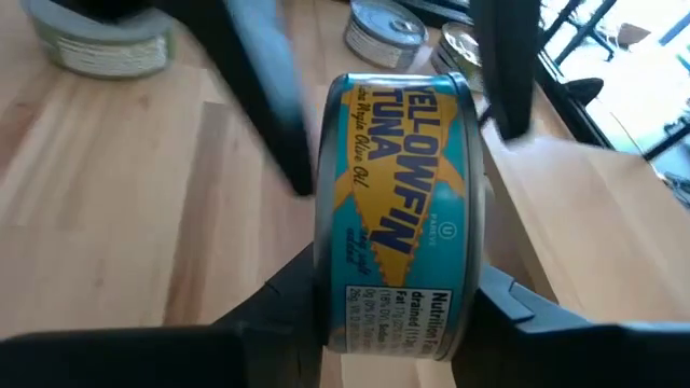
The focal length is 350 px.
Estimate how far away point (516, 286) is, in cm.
7.4
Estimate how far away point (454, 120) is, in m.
0.075
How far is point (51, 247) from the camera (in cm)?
16.9
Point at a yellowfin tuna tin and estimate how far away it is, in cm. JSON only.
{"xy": [401, 210], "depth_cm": 7.1}
